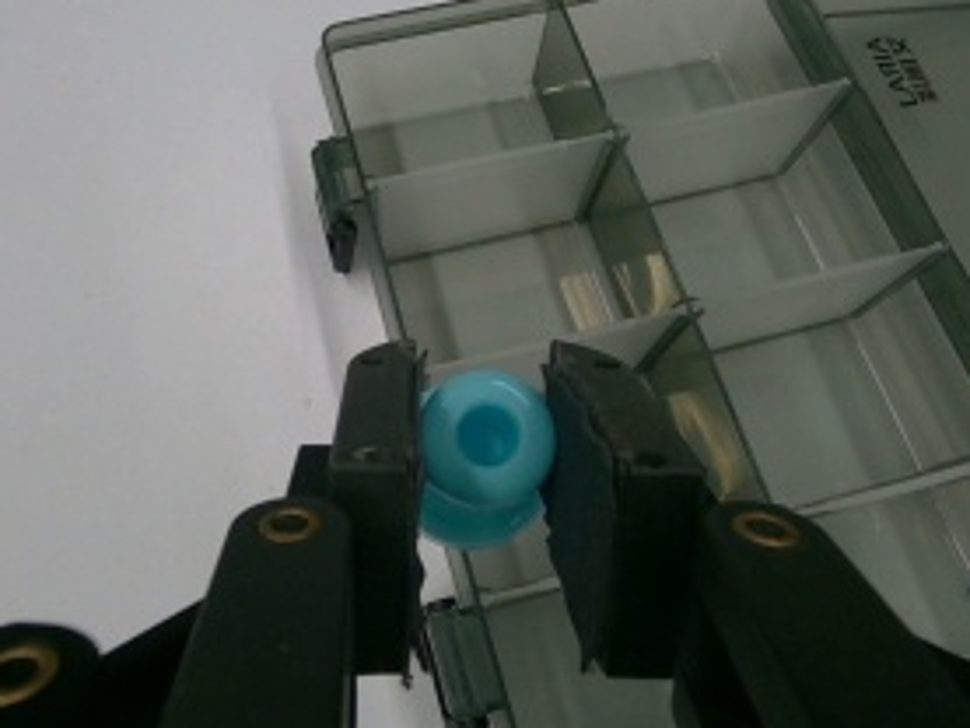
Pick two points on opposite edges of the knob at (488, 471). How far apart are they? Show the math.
True size ≈ 2.2 cm
Opposite edges: (488, 369), (488, 544)
Apparent size = 544 - 369 = 175 px
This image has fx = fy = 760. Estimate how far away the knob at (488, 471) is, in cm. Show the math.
Distance from the camera = focal length * true size / apparent size = 760 * 2.2 / 175 = 9.6 cm
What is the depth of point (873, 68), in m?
0.23
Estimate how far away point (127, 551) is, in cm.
19.1
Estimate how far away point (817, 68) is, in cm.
20.5
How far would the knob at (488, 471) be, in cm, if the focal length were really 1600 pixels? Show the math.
Distance from the camera = focal length * true size / apparent size = 1600 * 2.2 / 175 = 20.1 cm
